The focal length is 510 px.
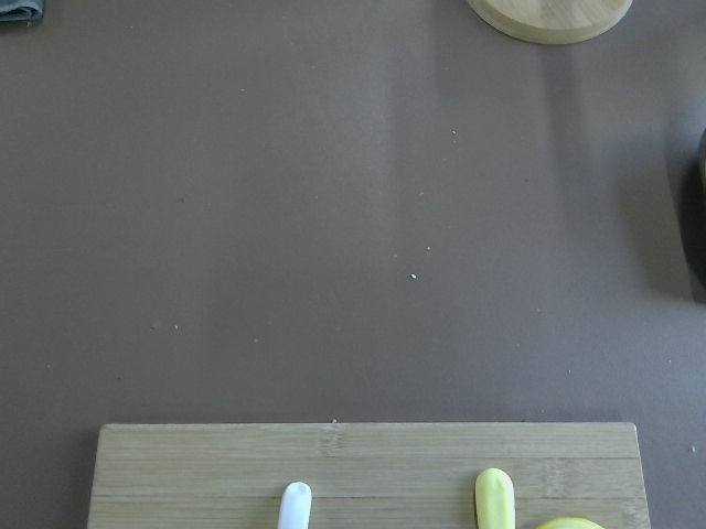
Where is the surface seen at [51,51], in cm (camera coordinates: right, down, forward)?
(-24.9, -17.4, 41.7)

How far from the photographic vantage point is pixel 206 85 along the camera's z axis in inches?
15.97

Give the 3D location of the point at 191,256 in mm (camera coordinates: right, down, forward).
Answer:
(-116, -5, 364)

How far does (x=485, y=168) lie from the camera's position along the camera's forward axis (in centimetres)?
38.1

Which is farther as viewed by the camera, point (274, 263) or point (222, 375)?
point (274, 263)

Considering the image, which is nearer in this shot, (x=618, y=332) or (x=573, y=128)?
(x=618, y=332)

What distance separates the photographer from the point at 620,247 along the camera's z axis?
0.361 meters

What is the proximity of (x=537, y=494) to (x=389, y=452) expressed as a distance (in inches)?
3.51

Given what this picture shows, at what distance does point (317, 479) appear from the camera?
0.303m

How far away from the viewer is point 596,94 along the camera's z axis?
398 millimetres

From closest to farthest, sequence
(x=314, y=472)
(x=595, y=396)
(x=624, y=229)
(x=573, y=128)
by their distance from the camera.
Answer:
(x=314, y=472) < (x=595, y=396) < (x=624, y=229) < (x=573, y=128)

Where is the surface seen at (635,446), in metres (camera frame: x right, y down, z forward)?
(0.170, 0.111, 0.307)

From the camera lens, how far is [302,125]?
394 millimetres

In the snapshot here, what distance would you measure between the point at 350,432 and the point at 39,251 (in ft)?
0.841

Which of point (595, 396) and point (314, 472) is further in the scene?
point (595, 396)

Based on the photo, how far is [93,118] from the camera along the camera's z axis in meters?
0.398

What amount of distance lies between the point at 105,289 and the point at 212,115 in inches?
6.04

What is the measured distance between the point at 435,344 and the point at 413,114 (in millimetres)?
178

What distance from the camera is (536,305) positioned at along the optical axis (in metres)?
0.350

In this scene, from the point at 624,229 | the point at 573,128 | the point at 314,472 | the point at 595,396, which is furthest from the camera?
the point at 573,128

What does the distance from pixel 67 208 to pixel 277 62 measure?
19.6cm

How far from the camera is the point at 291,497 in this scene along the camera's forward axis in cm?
29.2

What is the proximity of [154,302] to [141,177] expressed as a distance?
0.098 metres
